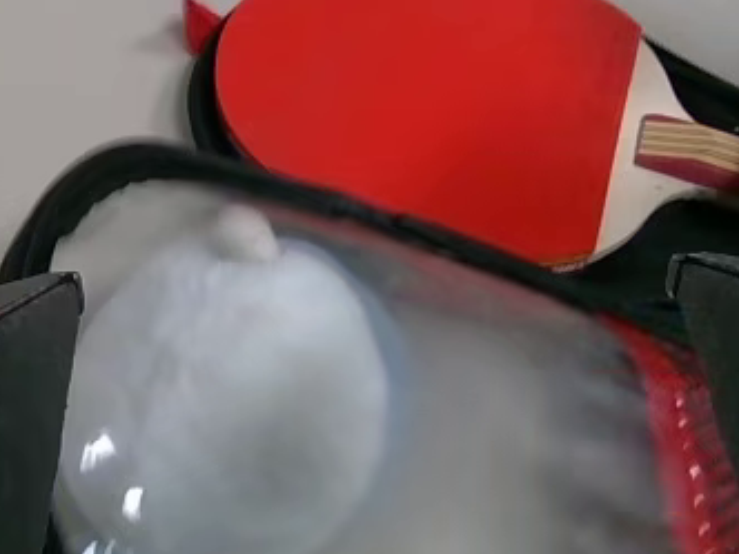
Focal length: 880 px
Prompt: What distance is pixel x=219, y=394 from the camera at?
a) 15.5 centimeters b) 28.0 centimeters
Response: a

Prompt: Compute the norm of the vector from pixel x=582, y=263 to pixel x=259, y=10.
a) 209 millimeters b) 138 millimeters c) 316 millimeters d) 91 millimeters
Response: b

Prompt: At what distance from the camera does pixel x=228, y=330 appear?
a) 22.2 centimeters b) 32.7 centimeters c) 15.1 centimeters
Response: c

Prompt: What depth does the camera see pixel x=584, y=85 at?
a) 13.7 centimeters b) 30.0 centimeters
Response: b

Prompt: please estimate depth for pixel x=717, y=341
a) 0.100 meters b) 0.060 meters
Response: a

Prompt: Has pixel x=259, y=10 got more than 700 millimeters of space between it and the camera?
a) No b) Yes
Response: a

